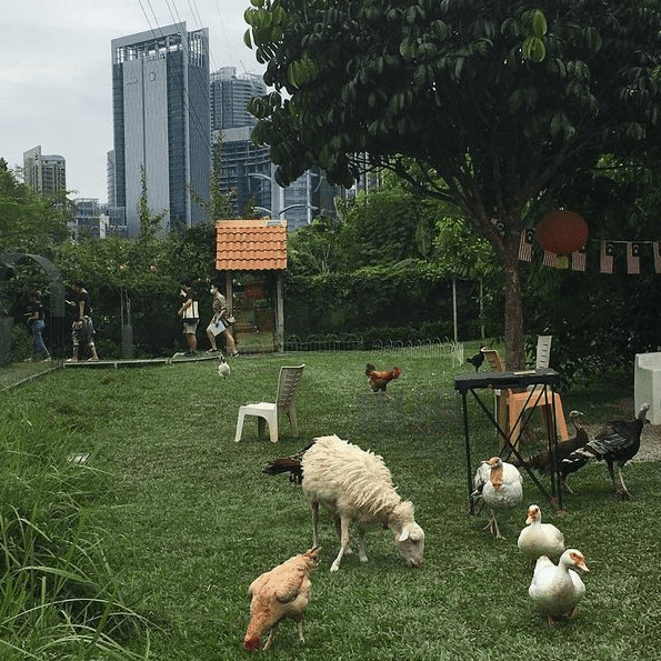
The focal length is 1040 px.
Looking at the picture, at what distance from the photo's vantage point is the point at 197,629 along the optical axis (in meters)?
4.70

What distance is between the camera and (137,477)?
8.77 m

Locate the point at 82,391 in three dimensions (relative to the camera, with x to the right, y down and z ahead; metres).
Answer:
(-3.62, 0.89, 15.25)

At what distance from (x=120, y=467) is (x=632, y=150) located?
237 inches

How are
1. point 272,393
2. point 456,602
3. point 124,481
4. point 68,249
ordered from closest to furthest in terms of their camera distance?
point 456,602 → point 124,481 → point 272,393 → point 68,249

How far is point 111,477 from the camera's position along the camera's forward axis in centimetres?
762

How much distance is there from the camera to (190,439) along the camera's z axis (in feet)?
35.5

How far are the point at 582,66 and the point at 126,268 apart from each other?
668 inches

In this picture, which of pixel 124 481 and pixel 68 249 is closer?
pixel 124 481

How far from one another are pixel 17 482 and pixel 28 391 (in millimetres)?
10344

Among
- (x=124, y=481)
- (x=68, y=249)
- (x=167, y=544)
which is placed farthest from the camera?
(x=68, y=249)

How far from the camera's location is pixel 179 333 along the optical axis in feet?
80.7

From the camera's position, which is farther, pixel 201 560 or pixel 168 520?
pixel 168 520

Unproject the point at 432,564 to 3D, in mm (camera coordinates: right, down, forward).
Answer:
(571, 1305, 5781)

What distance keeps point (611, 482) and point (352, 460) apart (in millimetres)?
2856

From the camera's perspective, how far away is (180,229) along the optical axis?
29.0 meters

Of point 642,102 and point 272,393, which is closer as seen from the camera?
point 642,102

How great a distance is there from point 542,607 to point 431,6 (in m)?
6.57

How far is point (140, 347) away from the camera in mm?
24260

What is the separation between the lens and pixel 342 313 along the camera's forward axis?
25434 millimetres

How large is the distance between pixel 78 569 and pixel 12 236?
79.3 ft

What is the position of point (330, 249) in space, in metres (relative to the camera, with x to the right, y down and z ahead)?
(0.00, -2.32, 29.50)

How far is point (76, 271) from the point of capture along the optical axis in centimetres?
2414
